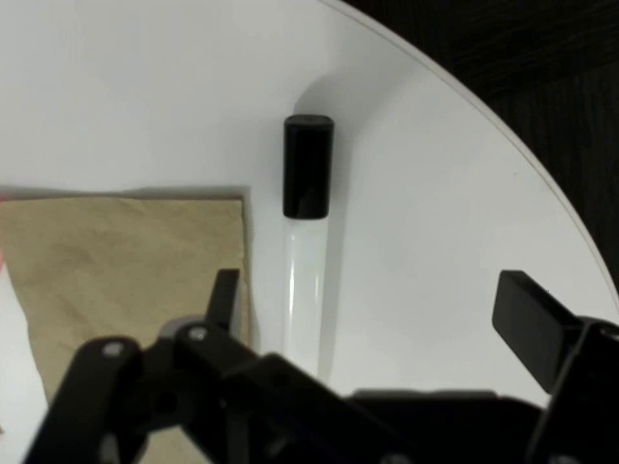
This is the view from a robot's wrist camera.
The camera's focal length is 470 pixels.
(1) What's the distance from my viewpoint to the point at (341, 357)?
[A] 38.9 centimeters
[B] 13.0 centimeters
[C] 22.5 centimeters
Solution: [C] 22.5 centimeters
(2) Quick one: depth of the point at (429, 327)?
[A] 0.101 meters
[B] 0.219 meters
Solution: [B] 0.219 meters
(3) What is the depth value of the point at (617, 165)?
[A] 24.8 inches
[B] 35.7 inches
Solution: [B] 35.7 inches
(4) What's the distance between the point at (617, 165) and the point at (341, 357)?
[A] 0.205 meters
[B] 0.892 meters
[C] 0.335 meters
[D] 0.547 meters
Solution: [B] 0.892 meters
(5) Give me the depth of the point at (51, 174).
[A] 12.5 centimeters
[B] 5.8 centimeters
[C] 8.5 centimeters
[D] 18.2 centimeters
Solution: [D] 18.2 centimeters
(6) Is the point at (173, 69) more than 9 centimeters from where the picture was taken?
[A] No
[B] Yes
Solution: [B] Yes
